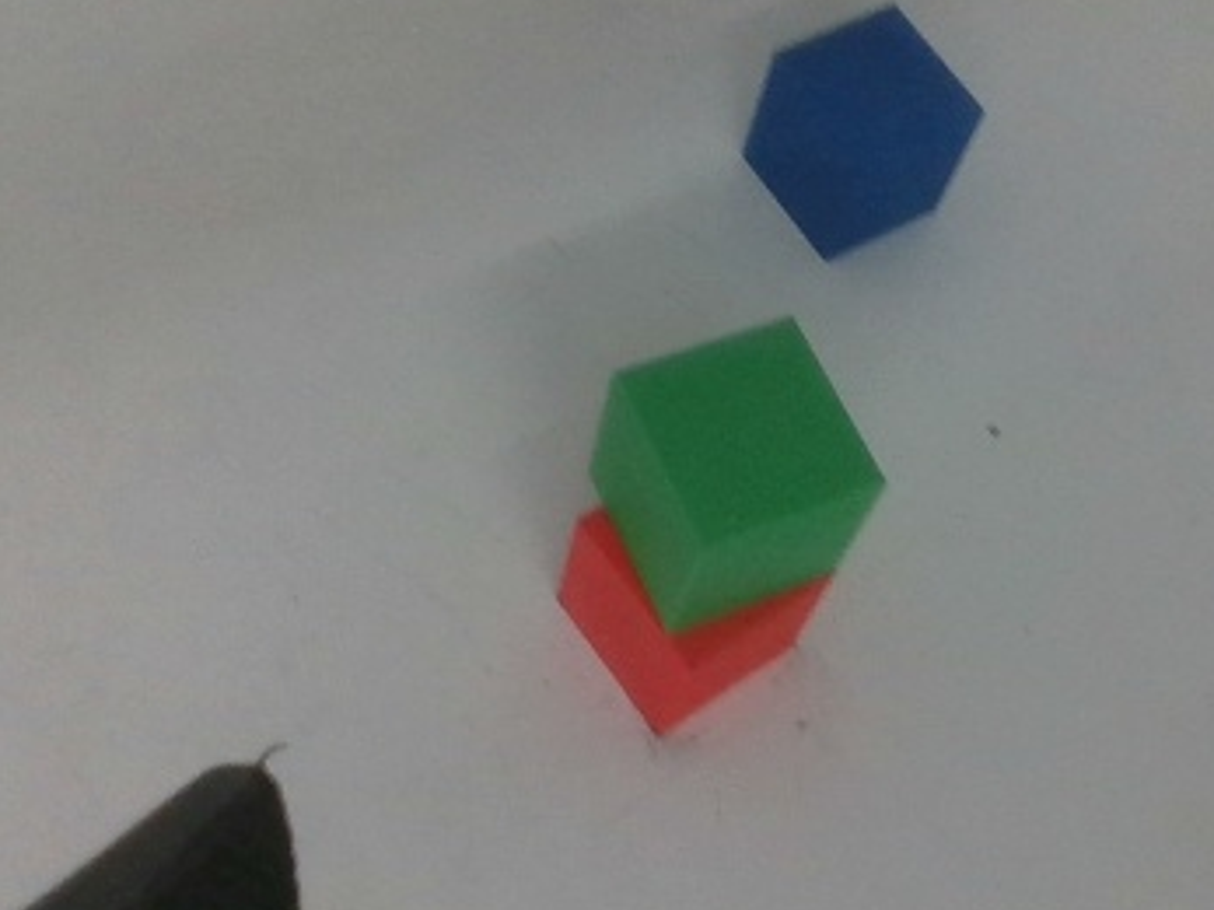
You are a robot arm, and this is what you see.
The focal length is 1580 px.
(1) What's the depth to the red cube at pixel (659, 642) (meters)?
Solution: From the viewpoint of this photo, the red cube at pixel (659, 642) is 0.415 meters away.
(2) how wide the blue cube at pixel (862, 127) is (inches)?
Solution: The width across the blue cube at pixel (862, 127) works out to 2.9 inches.
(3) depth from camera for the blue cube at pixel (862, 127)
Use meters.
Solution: The blue cube at pixel (862, 127) has a depth from the camera of 0.511 meters.
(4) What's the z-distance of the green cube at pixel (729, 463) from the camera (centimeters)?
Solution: Looking through the camera, the green cube at pixel (729, 463) is about 37.0 centimeters away.
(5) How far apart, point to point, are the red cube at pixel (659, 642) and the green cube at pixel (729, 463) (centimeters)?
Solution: The segment joining the red cube at pixel (659, 642) and the green cube at pixel (729, 463) has a length of 6.7 centimeters.
